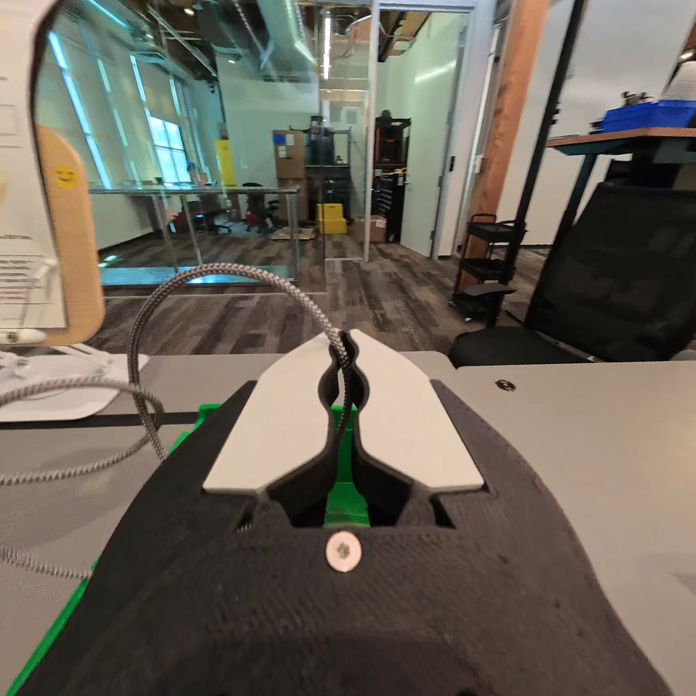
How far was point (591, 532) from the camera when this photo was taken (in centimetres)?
31.7

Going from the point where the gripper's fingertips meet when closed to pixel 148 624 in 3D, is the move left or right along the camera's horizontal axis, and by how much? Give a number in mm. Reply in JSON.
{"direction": "left", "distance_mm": 28}

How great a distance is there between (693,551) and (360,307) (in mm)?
2347

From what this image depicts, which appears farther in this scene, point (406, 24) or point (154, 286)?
point (406, 24)

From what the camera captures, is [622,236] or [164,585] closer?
[164,585]

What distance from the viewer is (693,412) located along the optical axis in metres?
0.48

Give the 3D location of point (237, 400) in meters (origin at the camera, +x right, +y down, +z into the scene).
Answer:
(-0.033, 0.016, 0.088)

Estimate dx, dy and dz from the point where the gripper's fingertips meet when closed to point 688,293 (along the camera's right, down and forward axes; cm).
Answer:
(97.2, -15.0, 68.7)

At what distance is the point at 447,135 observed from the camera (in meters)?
3.39

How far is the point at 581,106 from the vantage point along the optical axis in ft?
12.20

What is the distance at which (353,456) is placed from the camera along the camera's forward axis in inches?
3.02

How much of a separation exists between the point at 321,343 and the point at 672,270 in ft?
4.08

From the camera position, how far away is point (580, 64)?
11.478 ft

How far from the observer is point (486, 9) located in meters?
2.79

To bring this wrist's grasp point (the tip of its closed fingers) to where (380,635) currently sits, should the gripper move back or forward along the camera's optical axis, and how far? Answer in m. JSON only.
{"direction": "back", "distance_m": 0.104}

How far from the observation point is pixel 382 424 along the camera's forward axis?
0.08 meters

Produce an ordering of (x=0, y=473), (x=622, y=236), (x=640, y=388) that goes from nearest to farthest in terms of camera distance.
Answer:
1. (x=0, y=473)
2. (x=640, y=388)
3. (x=622, y=236)

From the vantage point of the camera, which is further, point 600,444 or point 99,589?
point 600,444

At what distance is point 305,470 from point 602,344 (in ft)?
4.29

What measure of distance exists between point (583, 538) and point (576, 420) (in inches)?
8.10

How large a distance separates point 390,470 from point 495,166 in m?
2.91

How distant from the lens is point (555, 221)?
174.15 inches

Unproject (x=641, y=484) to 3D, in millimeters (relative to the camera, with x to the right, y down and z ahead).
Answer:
(368, 172, 366)

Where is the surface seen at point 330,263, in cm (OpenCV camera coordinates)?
(-22.7, -111.4, 384.4)

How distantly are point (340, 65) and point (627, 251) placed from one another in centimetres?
506.4

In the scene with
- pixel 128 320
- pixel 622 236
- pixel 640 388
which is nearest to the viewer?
pixel 640 388

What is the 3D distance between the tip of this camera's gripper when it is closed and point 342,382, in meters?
0.35
